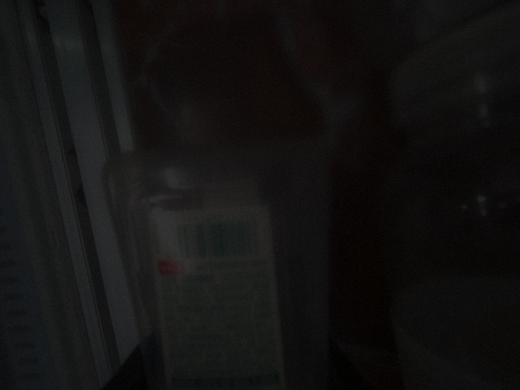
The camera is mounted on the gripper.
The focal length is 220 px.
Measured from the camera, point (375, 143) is 11.1 centimetres away.
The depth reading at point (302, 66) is 11.0 centimetres.
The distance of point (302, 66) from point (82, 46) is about 12.4 centimetres.
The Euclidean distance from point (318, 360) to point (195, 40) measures 13.7 centimetres.
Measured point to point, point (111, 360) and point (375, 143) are 19.6 centimetres apart.
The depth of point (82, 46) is 11.5 centimetres.
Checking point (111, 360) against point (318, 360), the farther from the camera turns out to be point (111, 360).
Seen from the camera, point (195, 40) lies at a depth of 11.1 centimetres.
